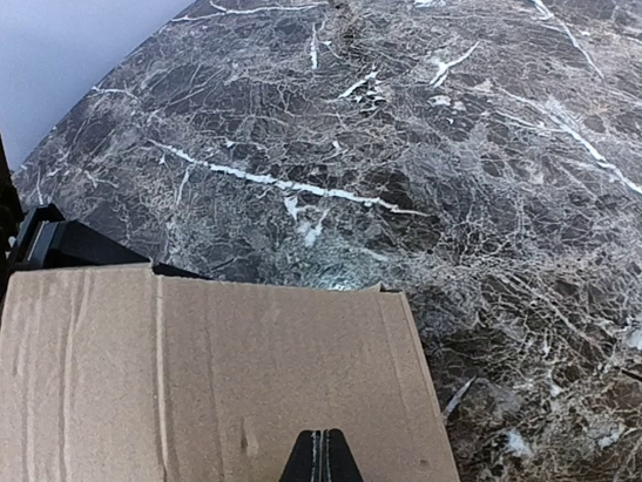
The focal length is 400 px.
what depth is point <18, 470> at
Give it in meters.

0.064 m

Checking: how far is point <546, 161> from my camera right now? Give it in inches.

8.6 in

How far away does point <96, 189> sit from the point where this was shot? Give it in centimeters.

35.5 cm

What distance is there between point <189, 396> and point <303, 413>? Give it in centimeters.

3.1 cm

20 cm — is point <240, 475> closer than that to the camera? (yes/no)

yes

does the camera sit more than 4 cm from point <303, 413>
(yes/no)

yes

